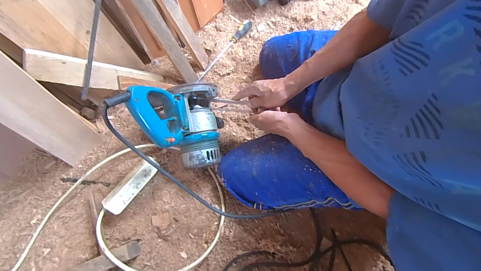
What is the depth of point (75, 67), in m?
0.604
